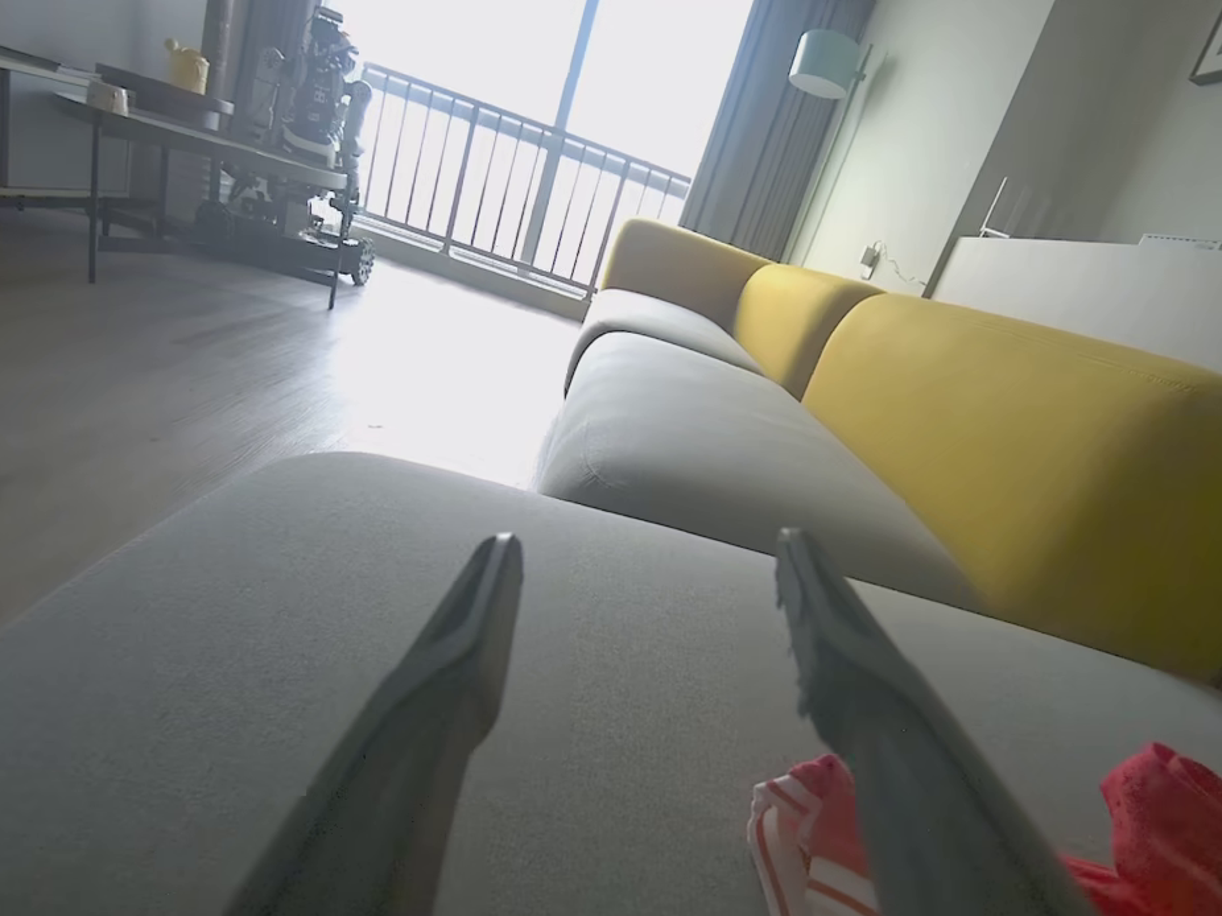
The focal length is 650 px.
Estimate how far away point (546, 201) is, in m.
3.53
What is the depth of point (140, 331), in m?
1.54
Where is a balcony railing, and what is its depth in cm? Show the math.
Position in the image: (511, 192)
Edges: (484, 255), (532, 120)
Span in pixels = √((532 − 484)² + (255 − 120)²) = 143 px
Actual span ≈ 75.1 cm
Depth = focal length × actual span / span in pixels = 650 × 75.1 / 143 = 341.4 cm
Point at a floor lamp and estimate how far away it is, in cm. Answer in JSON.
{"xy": [830, 61], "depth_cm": 279.6}
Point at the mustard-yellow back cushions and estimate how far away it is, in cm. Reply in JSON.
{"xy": [1052, 470], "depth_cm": 80.9}
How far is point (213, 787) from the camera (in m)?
0.23
